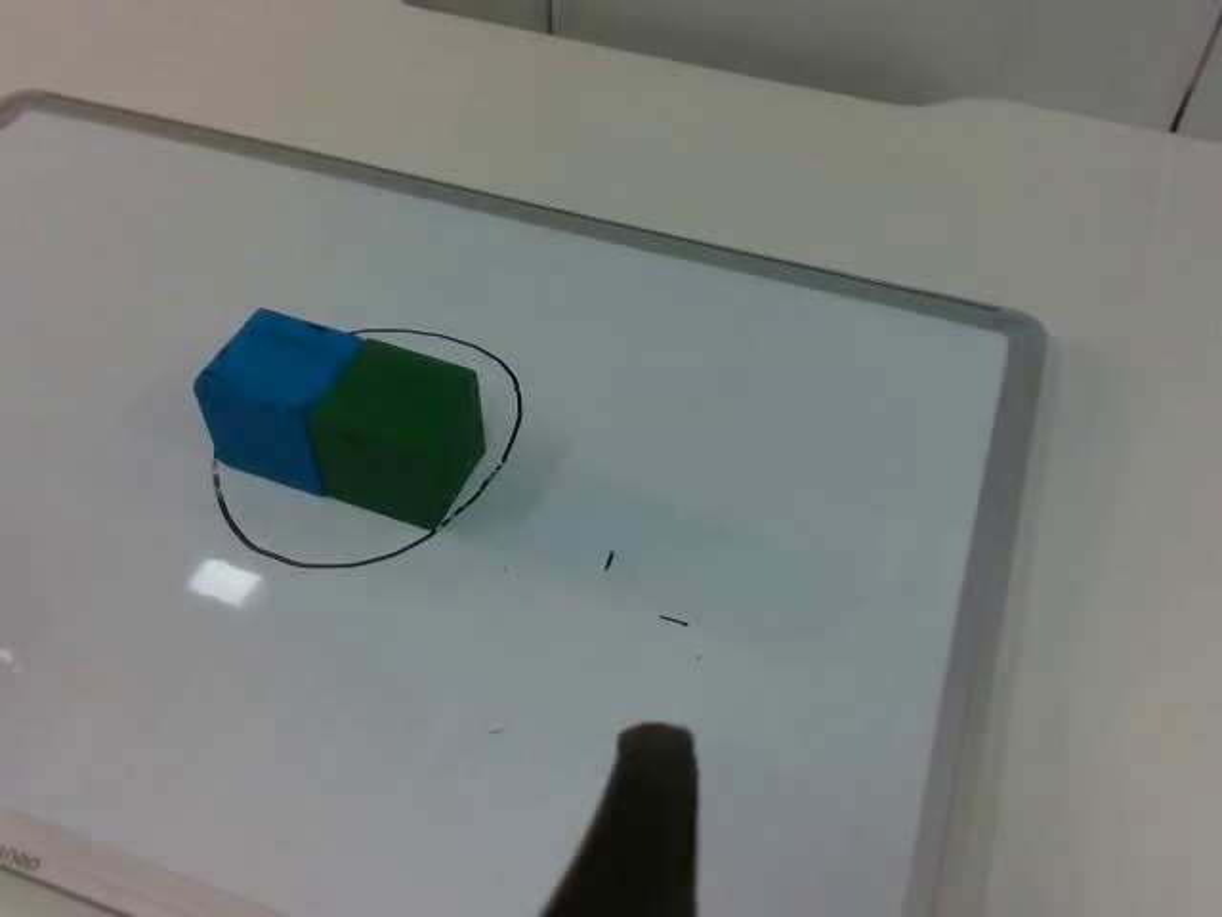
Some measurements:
<question>Before I do anything, I need to know how wide the green cube at (396, 428) is. Give it in meters.</question>
<answer>0.069 metres</answer>
<question>Find the depth of the blue cube at (264, 381). Give it in meters.</question>
<answer>0.447 metres</answer>
